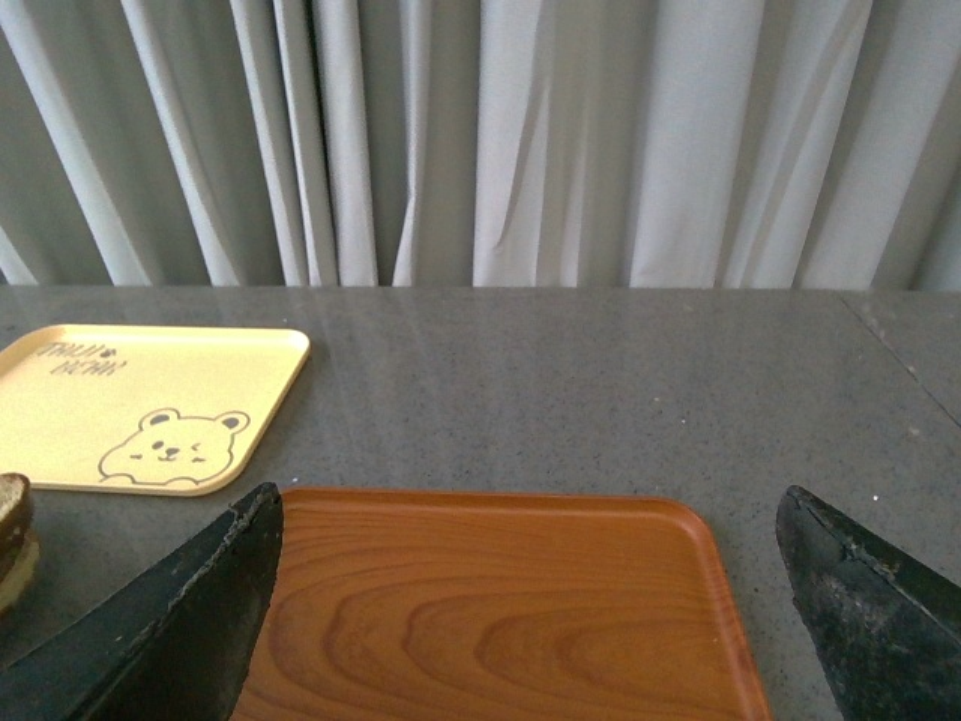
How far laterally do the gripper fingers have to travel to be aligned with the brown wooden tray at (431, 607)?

Probably 3.7 centimetres left.

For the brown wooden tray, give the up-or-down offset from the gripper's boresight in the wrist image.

Approximately 22.6 centimetres down.

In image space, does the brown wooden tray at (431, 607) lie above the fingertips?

No.

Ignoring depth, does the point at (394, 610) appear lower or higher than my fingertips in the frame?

The point at (394, 610) is lower in the frame.

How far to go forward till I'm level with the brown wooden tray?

It's 15.5 centimetres.

